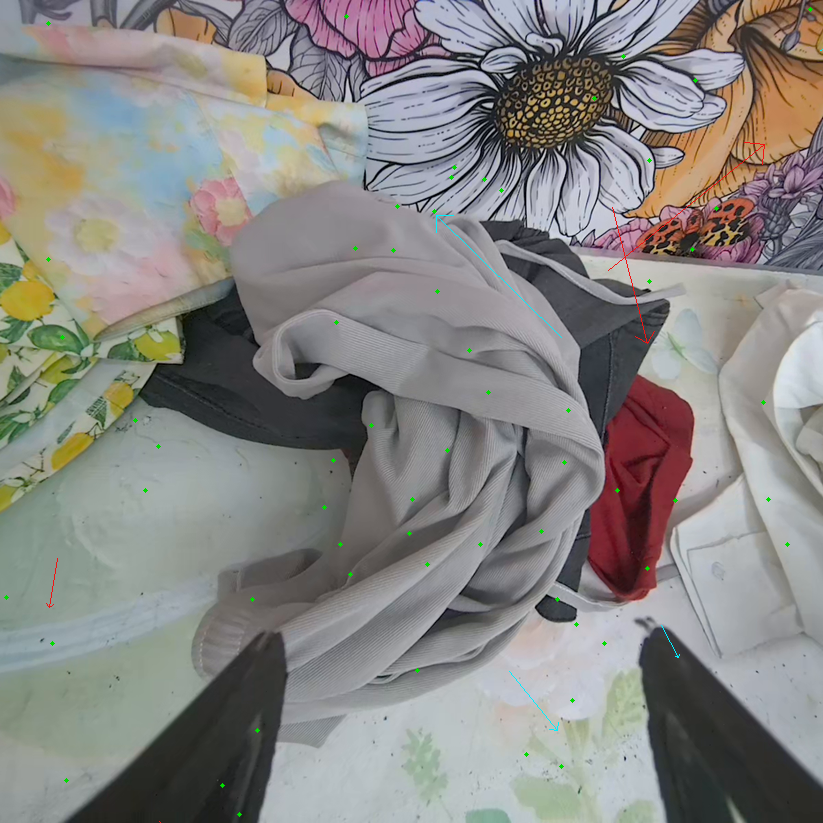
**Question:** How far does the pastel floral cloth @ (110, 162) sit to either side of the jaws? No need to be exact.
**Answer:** left 21 cm

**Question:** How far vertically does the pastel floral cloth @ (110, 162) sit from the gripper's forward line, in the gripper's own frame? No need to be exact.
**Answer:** up 8 cm

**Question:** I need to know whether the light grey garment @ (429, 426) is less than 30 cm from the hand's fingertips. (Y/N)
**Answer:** Y

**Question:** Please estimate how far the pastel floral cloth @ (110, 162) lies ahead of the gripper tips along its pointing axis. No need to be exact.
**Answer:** 25 cm

